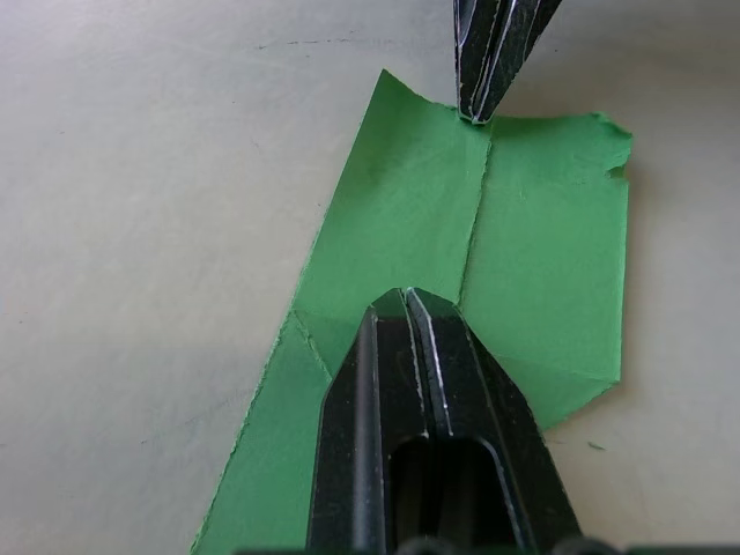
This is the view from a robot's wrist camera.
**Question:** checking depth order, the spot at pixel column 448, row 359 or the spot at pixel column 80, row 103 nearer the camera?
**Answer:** spot at pixel column 448, row 359

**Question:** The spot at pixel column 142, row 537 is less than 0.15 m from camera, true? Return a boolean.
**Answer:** True

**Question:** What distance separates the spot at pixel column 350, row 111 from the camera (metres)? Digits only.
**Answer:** 0.136

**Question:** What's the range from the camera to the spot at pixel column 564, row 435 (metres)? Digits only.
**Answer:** 0.092

